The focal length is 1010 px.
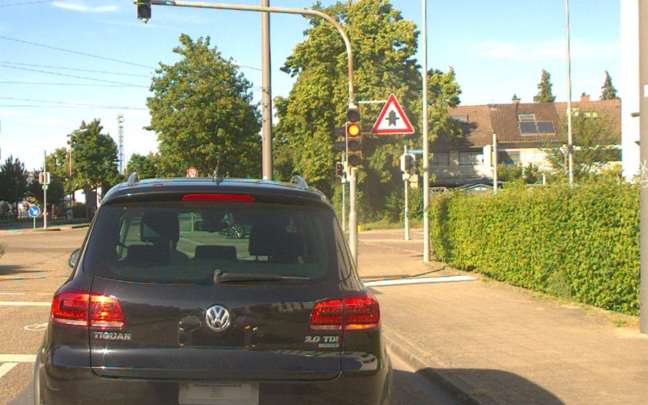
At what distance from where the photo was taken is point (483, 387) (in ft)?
27.3

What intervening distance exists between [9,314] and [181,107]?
5380cm

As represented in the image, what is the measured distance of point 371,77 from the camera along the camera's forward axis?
164ft

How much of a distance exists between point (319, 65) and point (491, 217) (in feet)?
106

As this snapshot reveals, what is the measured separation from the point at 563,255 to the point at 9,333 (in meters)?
8.03

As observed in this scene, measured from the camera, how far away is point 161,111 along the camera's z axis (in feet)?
227

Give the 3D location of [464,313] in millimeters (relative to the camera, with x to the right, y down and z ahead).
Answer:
(1839, 1395, 13524)

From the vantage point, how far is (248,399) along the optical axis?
474 centimetres

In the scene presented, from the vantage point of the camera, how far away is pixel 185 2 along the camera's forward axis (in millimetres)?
19367

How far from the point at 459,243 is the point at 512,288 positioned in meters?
4.21

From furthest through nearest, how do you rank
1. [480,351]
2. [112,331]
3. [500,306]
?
[500,306]
[480,351]
[112,331]

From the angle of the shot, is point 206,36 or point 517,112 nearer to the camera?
point 206,36

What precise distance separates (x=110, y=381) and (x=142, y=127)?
65.6m

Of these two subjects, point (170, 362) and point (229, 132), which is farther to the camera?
point (229, 132)

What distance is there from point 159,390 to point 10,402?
3505 millimetres

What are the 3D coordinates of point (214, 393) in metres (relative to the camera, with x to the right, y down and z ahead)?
(-0.51, 0.84, 4.64)

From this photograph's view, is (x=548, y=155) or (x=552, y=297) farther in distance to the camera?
(x=548, y=155)

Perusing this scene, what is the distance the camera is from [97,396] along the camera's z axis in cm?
457

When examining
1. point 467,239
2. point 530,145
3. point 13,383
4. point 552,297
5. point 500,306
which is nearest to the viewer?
point 13,383

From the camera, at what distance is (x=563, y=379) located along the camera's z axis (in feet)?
27.9

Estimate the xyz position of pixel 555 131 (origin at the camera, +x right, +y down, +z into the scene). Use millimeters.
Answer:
(16445, -4824, 73933)

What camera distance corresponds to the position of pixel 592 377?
8588 mm

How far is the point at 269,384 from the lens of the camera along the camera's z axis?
4.64 m
